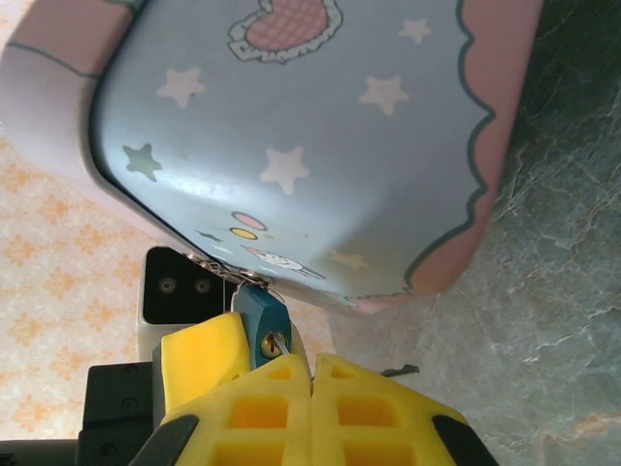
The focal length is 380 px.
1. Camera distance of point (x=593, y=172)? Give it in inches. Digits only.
4.8
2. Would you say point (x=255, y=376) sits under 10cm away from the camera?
Yes.
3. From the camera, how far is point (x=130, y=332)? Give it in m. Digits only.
0.691
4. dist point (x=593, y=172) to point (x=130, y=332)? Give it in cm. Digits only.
74.1
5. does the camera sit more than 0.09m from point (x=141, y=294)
Yes.
